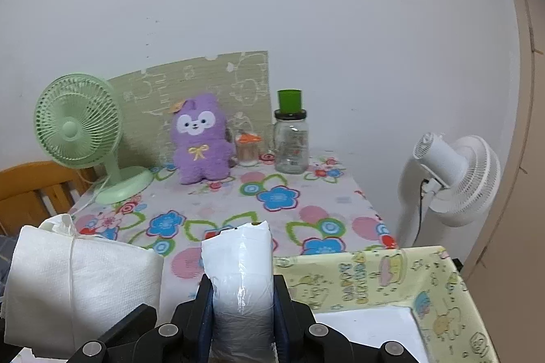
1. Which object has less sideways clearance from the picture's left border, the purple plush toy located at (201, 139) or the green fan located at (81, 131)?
the green fan
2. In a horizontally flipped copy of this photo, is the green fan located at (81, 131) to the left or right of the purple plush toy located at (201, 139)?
right
